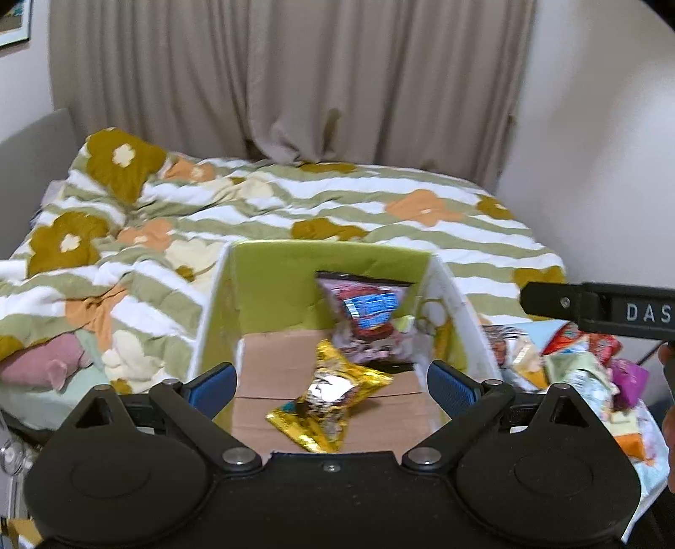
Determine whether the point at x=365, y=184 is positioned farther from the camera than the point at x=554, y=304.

yes

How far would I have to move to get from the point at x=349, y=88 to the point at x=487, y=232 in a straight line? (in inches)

30.6 inches

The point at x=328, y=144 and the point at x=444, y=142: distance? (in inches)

22.1 inches

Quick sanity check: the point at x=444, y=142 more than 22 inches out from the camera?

yes

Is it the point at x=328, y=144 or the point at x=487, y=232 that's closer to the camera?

the point at x=487, y=232

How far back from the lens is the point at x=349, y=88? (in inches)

42.0 inches

